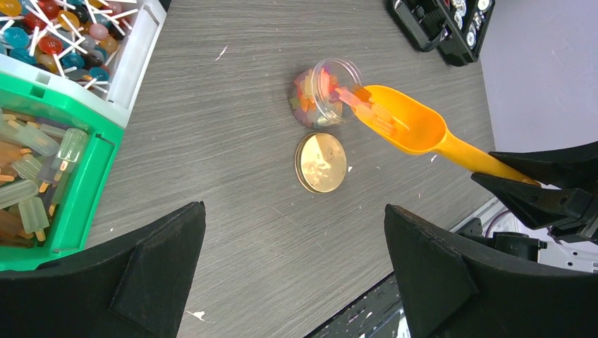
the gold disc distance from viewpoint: 417 mm.
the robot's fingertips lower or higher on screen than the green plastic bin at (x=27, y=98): Lower.
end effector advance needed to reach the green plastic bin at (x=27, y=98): 78 mm.
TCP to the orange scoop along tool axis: 208 mm.
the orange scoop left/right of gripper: Right.
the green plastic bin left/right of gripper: Left.
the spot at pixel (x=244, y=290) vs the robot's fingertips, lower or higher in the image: Lower.
